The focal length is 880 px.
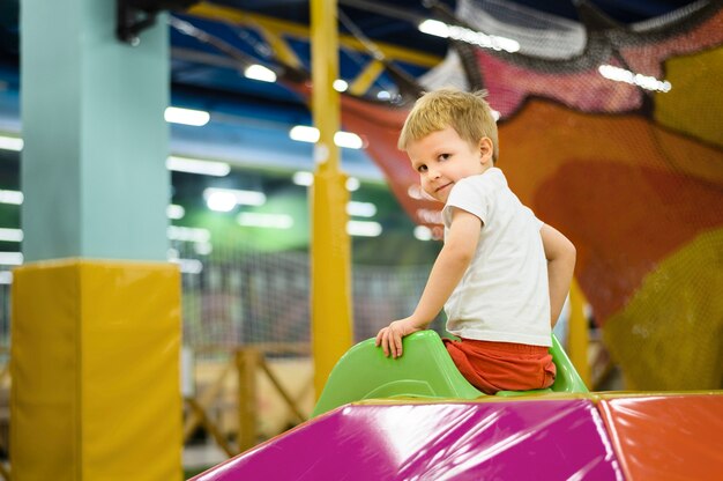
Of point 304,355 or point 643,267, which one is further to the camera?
point 304,355

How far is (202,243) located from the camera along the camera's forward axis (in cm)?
1082

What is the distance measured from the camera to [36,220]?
12.9ft

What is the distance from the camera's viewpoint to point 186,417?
733 centimetres

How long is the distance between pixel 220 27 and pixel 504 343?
581 centimetres

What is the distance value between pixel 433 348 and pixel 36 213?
9.49 feet

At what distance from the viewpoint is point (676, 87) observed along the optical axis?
2744 millimetres

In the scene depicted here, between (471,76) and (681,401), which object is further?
(471,76)

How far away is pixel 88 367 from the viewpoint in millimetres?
3416

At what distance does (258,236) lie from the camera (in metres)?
11.9

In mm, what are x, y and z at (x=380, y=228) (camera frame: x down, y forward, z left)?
(-188, 13672, -295)

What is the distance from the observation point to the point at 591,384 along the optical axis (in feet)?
20.4

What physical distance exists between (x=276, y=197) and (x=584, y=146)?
8.94 m

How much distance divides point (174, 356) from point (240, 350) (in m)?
1.94

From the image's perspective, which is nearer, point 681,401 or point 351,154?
point 681,401

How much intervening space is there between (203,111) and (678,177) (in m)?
7.04

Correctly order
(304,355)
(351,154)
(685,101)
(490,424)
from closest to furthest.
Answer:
(490,424) → (685,101) → (304,355) → (351,154)

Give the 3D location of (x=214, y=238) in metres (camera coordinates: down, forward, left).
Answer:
(-0.02, 11.07, 1.84)

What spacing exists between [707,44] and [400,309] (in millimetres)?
9067

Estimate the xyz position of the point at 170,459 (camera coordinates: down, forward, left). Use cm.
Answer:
(90, 365, 79)

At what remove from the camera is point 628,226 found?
303 centimetres

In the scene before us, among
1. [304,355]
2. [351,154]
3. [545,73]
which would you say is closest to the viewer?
[545,73]

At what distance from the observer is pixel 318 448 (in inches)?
55.4
